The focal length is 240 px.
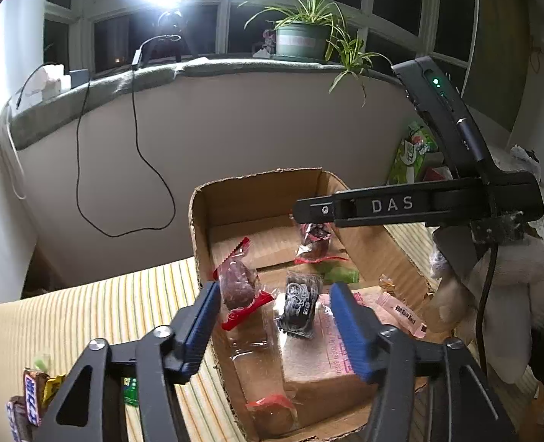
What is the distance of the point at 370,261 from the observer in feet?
0.76

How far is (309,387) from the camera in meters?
0.13

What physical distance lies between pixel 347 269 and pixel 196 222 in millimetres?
169

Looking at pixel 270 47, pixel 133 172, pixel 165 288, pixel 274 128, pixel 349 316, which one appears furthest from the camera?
pixel 270 47

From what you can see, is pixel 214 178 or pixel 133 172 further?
pixel 214 178

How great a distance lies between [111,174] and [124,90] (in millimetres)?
182

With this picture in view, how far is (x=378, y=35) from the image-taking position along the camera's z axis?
43.09 inches

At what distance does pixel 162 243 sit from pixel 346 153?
0.59m

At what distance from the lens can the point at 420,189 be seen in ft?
0.33

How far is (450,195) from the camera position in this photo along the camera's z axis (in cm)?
9.0

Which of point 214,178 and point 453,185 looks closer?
point 453,185

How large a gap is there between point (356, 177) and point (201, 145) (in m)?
0.51

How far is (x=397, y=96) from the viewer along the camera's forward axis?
1.959 feet

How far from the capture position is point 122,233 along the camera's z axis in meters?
0.51

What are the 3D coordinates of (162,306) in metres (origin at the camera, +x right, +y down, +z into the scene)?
(-0.110, 0.085, 0.206)

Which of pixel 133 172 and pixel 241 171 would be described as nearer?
pixel 133 172

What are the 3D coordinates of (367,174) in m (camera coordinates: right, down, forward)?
(0.332, -0.163, 0.761)

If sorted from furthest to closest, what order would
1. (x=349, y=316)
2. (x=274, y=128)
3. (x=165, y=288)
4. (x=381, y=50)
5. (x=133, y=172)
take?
1. (x=381, y=50)
2. (x=274, y=128)
3. (x=133, y=172)
4. (x=165, y=288)
5. (x=349, y=316)

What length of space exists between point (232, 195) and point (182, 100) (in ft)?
0.91

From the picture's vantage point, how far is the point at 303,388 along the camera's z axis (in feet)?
0.42

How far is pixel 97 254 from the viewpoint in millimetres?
502

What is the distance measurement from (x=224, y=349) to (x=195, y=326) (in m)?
0.09

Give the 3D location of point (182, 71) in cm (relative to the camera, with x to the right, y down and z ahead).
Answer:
(-17.2, -28.4, 35.9)
